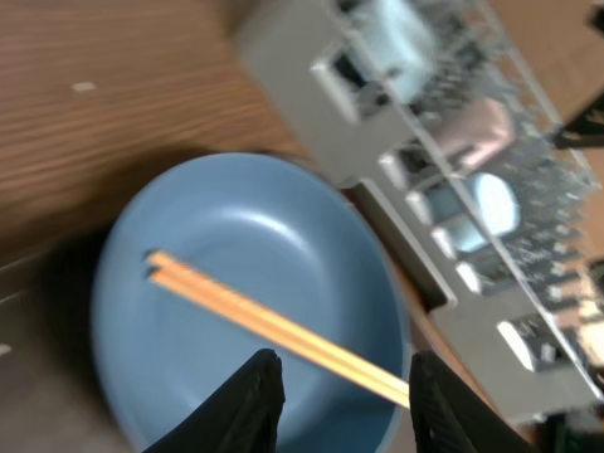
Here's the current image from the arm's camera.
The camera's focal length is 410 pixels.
### how far is the plate at (238, 213) in front of gripper along the direction its pointing
I need it in cm. Number only.
18.7

### Which way is the plate at (238, 213) from the gripper, left or right?
left

